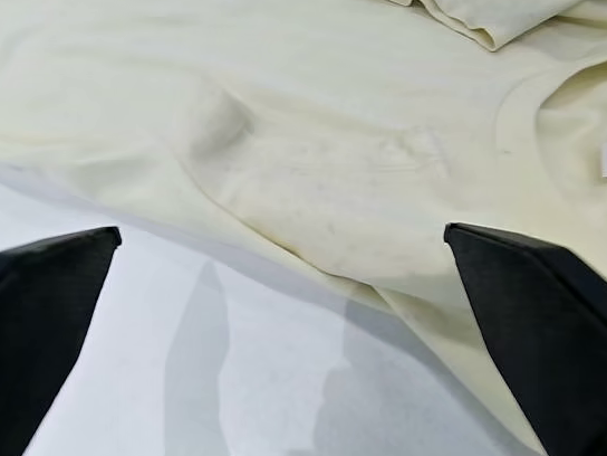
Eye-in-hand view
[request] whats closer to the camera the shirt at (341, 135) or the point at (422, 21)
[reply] shirt at (341, 135)
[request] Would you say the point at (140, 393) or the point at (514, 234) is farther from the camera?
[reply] point at (140, 393)
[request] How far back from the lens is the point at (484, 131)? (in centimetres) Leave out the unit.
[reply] 15
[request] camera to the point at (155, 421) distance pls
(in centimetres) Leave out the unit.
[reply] 13
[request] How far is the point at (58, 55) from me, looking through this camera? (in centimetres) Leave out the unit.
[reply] 19
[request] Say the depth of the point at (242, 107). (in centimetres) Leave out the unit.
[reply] 17
